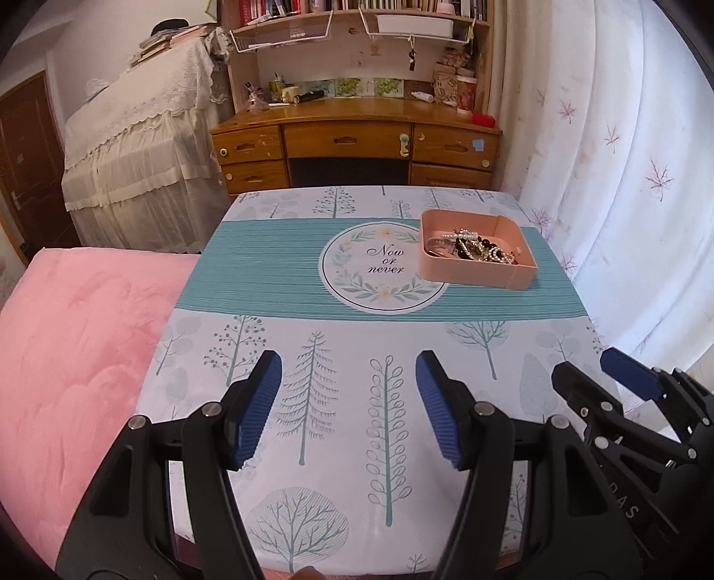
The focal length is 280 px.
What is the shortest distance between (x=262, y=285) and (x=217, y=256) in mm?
129

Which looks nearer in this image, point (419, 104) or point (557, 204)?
point (557, 204)

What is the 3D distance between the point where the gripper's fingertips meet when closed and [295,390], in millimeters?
187

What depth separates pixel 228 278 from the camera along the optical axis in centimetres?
41.2

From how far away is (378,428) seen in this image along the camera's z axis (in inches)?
9.90

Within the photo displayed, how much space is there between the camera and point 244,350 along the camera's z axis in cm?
32.1

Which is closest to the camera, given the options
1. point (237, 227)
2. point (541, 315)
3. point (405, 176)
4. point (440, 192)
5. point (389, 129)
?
point (541, 315)

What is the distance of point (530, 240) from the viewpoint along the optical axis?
1.467 ft

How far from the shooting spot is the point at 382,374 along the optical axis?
29.4cm

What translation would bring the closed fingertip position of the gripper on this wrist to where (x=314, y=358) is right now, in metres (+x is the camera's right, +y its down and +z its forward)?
(-0.042, 0.056, 0.182)

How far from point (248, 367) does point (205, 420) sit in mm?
256

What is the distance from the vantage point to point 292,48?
41.98 inches

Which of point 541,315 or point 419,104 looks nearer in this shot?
point 541,315

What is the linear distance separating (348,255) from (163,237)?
4.494ft

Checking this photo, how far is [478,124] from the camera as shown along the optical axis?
822mm

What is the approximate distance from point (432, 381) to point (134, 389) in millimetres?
590

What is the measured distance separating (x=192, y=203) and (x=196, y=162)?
7.69 inches

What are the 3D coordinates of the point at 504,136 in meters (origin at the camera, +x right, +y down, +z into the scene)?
(0.584, -0.544, 0.807)

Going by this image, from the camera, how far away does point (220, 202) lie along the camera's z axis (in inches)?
48.35

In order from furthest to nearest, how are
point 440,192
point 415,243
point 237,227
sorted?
1. point 440,192
2. point 237,227
3. point 415,243

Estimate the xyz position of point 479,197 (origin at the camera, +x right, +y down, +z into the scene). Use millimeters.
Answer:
(296, -189, 557)

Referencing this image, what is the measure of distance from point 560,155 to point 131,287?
3.983 ft

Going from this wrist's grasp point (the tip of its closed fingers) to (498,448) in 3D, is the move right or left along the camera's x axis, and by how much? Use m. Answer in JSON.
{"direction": "right", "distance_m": 0.040}

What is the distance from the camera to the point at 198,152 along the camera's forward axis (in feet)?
3.38

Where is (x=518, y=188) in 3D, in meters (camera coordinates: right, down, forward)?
(0.563, -0.307, 0.751)

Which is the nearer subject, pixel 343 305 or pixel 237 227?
pixel 343 305

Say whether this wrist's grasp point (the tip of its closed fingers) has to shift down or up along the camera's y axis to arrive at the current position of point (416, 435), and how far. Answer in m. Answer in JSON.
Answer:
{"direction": "down", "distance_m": 0.124}
